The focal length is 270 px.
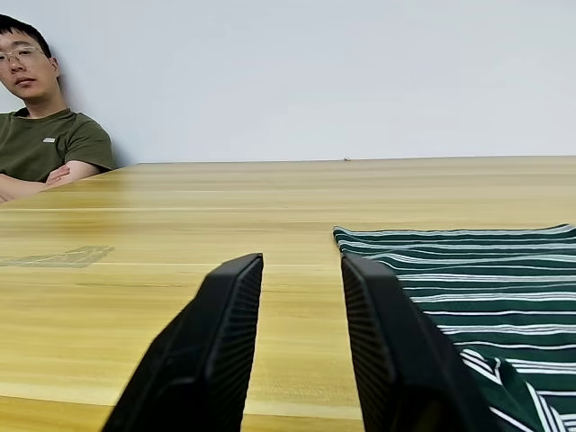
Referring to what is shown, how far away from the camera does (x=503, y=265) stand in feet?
0.889

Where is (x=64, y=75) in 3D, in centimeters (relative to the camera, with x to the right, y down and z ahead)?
(-69.1, -48.1, 81.7)

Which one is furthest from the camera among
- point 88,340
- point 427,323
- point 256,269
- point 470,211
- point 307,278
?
point 470,211

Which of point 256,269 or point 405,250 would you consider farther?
point 405,250

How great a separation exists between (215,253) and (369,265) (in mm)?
261

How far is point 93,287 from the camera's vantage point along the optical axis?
26.1cm

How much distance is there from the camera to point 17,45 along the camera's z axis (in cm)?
70.7

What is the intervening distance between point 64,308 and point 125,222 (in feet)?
0.645

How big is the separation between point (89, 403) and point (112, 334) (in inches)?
2.25

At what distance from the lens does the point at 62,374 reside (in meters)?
0.175

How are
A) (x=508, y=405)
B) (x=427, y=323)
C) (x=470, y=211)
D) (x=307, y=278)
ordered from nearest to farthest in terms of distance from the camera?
(x=427, y=323), (x=508, y=405), (x=307, y=278), (x=470, y=211)

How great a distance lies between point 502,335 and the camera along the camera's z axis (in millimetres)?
191

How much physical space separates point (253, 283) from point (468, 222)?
38.1cm

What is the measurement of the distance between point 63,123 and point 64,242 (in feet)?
2.215

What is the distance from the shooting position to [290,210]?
0.438 m

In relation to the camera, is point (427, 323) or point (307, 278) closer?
point (427, 323)

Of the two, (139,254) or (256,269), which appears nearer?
(256,269)

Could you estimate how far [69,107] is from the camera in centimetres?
84.3

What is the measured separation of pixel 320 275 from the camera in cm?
27.0

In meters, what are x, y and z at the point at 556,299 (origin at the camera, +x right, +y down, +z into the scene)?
(0.219, 0.054, 0.224)

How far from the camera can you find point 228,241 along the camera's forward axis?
34.4 centimetres

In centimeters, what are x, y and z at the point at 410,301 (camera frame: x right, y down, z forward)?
(2.9, 1.7, 6.7)

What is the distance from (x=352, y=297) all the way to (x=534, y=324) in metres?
0.204
